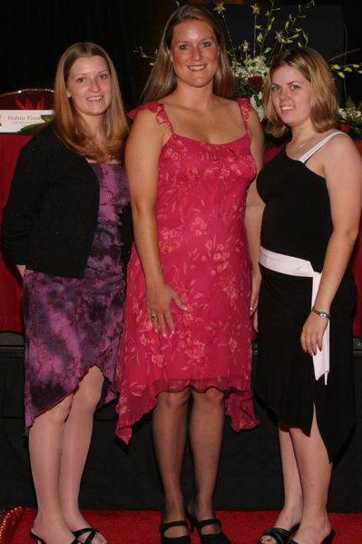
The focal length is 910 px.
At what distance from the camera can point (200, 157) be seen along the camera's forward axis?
269 cm

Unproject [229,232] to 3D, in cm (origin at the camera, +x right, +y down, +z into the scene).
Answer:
(15, -12, 274)

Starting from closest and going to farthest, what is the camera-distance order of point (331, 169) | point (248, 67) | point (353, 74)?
point (331, 169) < point (248, 67) < point (353, 74)

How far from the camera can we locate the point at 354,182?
8.48ft

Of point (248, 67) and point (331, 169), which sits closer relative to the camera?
point (331, 169)

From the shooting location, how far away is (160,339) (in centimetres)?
276

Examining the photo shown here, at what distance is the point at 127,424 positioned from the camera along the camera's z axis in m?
2.82

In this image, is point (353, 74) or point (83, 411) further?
point (353, 74)

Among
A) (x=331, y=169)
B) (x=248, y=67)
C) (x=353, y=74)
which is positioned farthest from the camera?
(x=353, y=74)

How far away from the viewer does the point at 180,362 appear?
275cm

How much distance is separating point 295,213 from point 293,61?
0.45m

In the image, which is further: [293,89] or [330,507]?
[330,507]

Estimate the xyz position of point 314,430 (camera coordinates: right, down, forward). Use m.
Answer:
(0.40, 0.47, 2.75)

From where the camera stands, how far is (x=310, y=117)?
2698 mm

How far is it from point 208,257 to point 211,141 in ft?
1.16

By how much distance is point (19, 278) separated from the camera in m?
3.06

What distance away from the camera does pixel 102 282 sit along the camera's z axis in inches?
108

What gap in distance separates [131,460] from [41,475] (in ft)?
1.75

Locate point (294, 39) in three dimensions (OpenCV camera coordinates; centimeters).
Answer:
(46, -94, 368)

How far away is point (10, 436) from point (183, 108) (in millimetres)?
1319

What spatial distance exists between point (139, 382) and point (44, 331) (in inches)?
12.8

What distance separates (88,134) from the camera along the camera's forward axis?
2723mm

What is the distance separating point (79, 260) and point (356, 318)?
101cm
